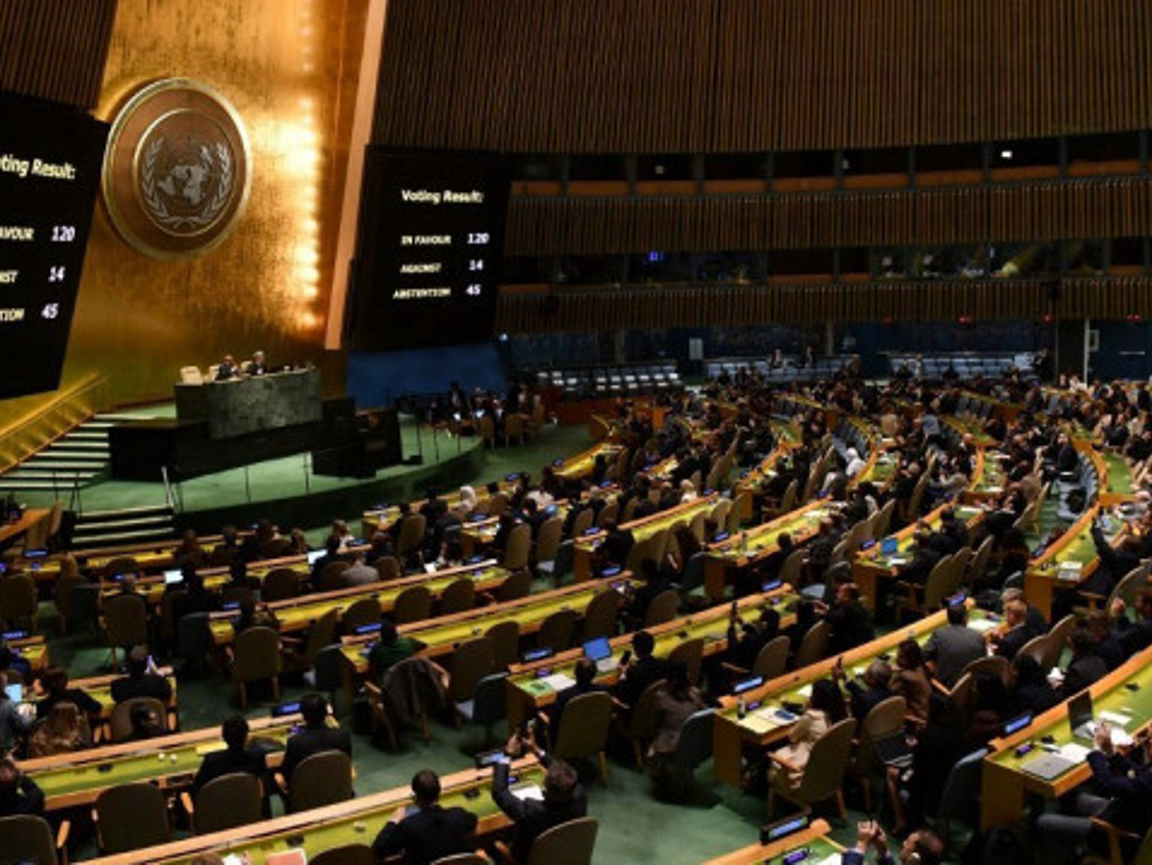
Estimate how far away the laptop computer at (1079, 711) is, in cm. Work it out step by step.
Edges: (1080, 691), (1086, 738)
Real span ~ 30.4 cm
Apparent span = sqrt((1086 - 1080)**2 + (738 - 691)**2) = 47 px
Focal length ~ 1160 px
Distance from the camera = focal length * real span / apparent span = 1160 * 30.4 / 47 = 750.3 cm
